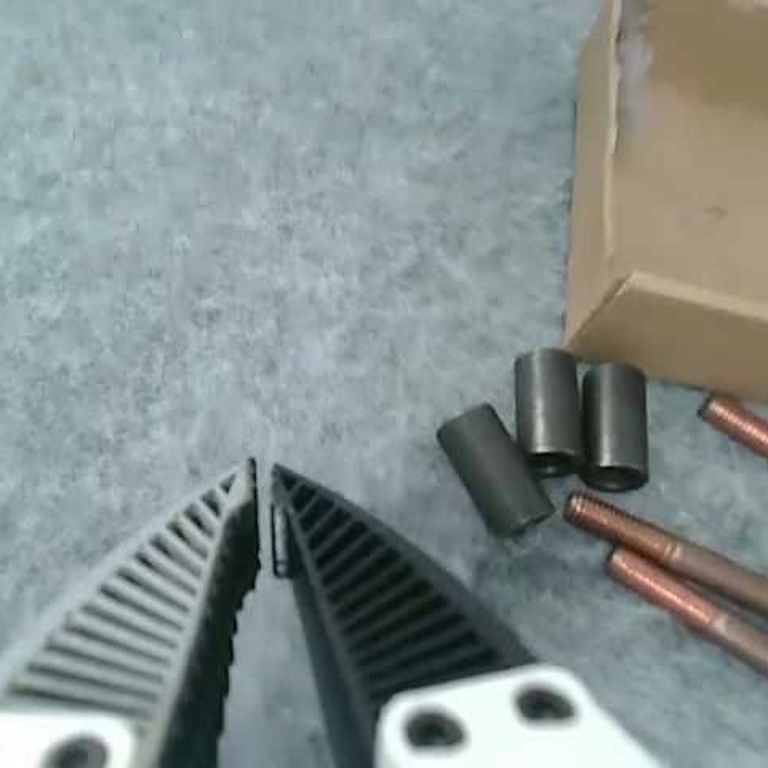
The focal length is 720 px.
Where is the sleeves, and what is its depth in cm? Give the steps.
Pixel: (548, 413)
Edges: (545, 349), (551, 475)
Size in the image = √((551 - 545)² + (475 - 349)²) = 126 px
Actual size ≈ 3.4 cm
Distance from the camera = focal length · actual size / size in the image = 720 · 3.4 / 126 = 19.4 cm
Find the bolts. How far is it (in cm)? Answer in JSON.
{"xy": [680, 562], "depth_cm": 18.1}
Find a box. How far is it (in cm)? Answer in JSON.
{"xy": [664, 320], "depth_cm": 19.3}
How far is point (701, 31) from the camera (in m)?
0.264
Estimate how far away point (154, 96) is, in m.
0.240
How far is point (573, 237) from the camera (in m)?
0.231
